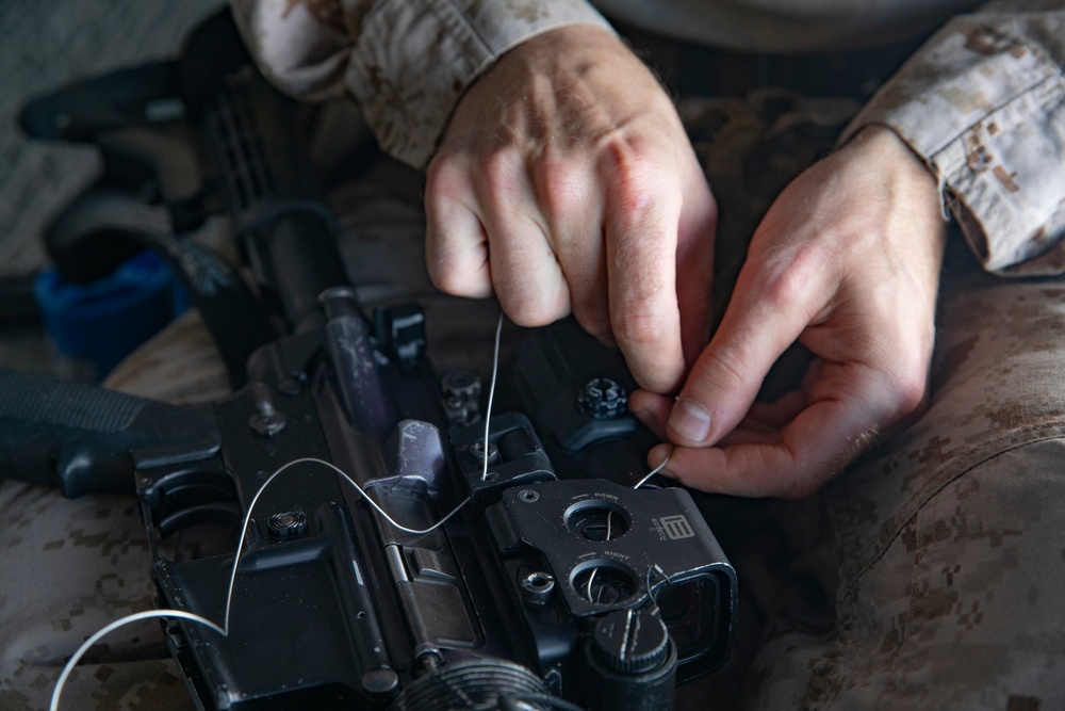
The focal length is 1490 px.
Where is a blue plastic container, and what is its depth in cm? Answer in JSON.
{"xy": [108, 310], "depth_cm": 70.3}
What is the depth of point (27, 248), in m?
0.835
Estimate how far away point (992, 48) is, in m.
0.423
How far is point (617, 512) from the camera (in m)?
0.348
